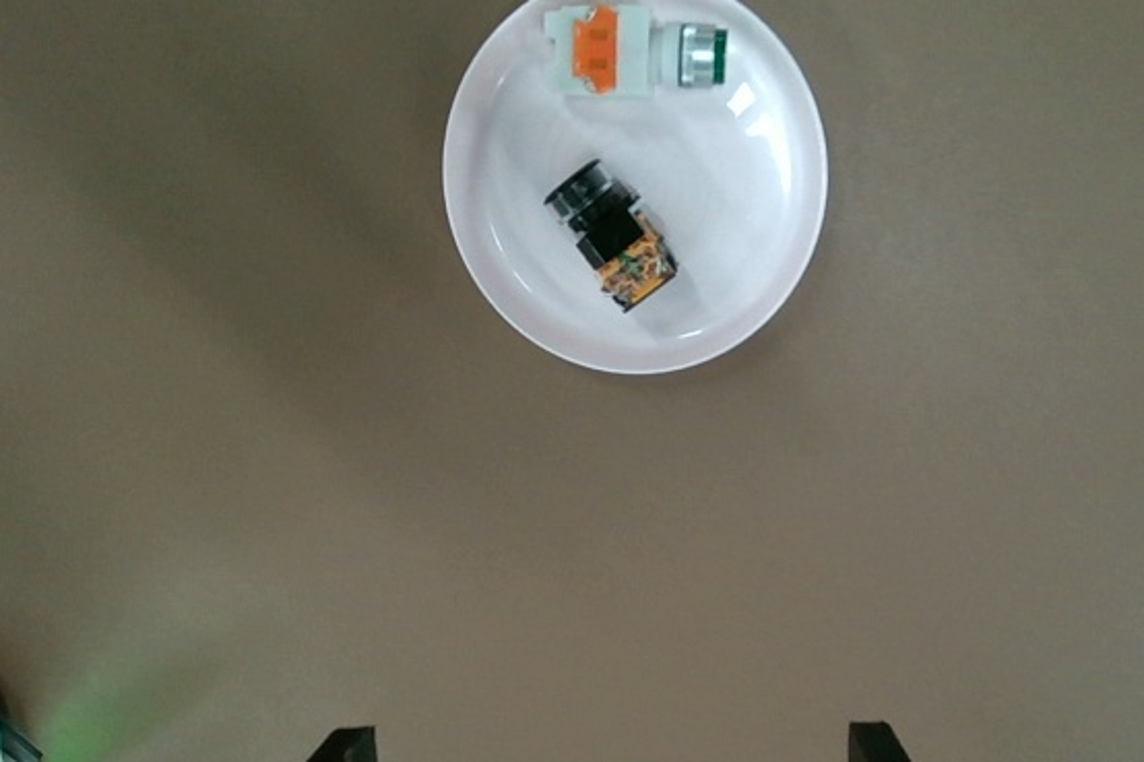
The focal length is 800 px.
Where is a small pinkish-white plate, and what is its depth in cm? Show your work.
Position in the image: (756, 259)
Edge pixels: (442, 172), (827, 172)
Span in pixels = 827 - 442 = 385 px
Actual span ≈ 18.4 cm
Depth = focal length × actual span / span in pixels = 800 × 18.4 / 385 = 38.2 cm
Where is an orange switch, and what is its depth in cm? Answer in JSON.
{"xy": [612, 236], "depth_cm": 37.6}
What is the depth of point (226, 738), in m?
0.546
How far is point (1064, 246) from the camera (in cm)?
38.5
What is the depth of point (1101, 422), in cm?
41.2
